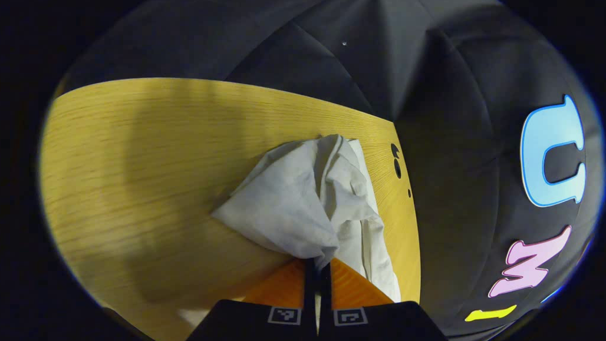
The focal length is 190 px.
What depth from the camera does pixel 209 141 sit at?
114 millimetres

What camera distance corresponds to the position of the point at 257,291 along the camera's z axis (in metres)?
0.077

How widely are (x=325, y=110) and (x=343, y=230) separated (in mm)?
174

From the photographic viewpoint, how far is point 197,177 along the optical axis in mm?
102

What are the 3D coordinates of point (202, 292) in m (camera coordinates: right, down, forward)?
(-0.063, 0.082, 0.078)

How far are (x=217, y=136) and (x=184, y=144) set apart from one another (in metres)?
0.025

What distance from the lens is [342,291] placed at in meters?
0.079

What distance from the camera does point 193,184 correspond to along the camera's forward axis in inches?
3.91

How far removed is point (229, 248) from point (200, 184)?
0.049m

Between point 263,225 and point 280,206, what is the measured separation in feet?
0.059

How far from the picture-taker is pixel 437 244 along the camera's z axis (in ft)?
1.573

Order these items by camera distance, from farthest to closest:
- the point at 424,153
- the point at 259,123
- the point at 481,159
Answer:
the point at 424,153, the point at 481,159, the point at 259,123

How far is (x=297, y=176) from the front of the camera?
0.453 feet

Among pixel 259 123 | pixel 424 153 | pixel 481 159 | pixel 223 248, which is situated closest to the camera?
pixel 223 248

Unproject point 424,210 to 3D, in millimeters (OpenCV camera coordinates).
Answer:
(401, 151, 518)

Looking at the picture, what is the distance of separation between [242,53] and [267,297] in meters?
0.482

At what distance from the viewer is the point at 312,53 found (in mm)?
403

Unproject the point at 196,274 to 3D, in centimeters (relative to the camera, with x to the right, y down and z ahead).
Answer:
(-6.5, 6.8, 8.1)

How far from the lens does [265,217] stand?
4.47 inches

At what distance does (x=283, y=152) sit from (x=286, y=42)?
0.396 metres

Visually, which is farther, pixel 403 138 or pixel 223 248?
pixel 403 138

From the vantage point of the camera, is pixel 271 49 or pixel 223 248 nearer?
pixel 223 248
